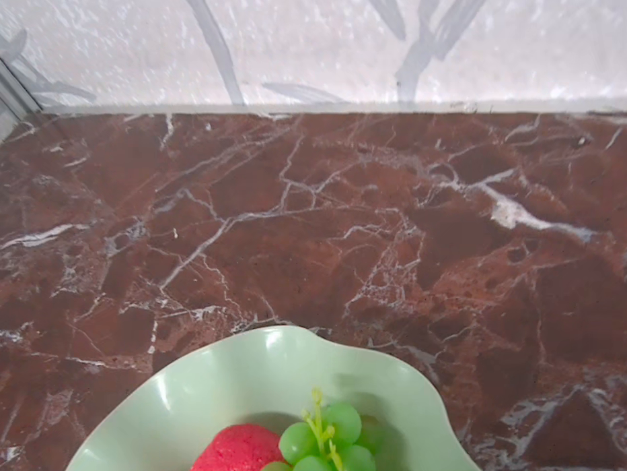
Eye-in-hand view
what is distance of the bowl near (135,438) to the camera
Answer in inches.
9.3in, roughly.
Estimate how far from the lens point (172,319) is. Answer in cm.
I'd estimate 35.5cm.
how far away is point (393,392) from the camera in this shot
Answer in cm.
Estimated at 20.9cm.
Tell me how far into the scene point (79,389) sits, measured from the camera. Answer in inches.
Close to 13.4in.
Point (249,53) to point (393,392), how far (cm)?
Estimated: 39.5cm.
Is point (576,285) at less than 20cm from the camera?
No
